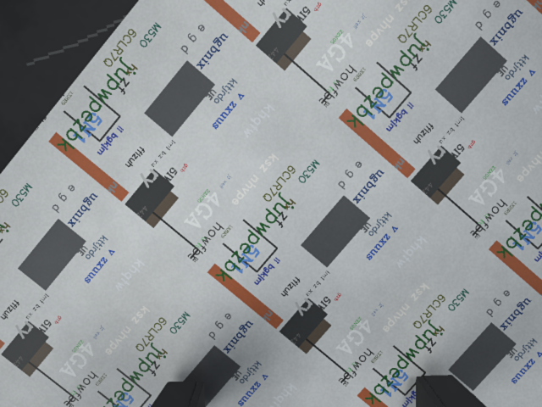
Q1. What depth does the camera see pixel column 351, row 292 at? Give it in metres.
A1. 0.119 m.

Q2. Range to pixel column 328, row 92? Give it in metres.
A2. 0.115 m.

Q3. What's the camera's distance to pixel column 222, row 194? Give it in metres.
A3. 0.117 m.

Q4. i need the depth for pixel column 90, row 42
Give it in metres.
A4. 0.113 m.

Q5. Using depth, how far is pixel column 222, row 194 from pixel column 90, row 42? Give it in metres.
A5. 0.058 m.

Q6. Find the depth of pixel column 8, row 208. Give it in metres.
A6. 0.116 m.

